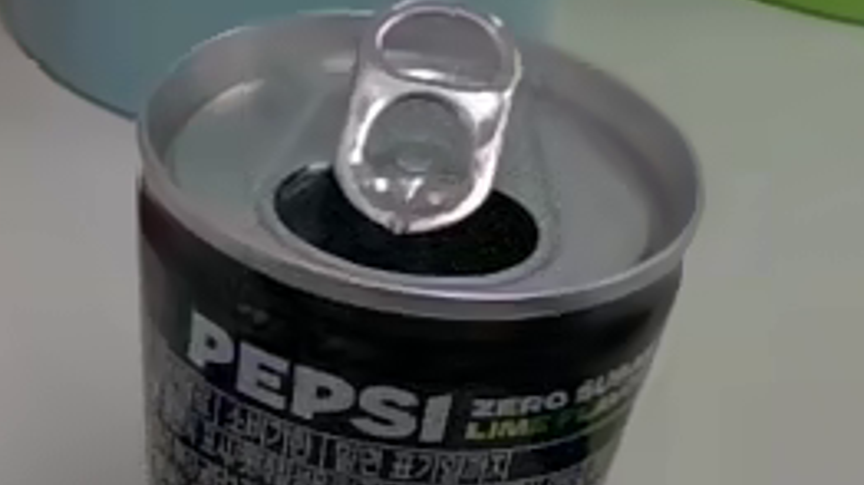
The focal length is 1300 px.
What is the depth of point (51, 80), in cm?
34.1
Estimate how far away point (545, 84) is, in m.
0.131
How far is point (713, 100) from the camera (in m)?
0.369
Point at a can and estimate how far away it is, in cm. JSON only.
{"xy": [394, 348], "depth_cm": 10.3}
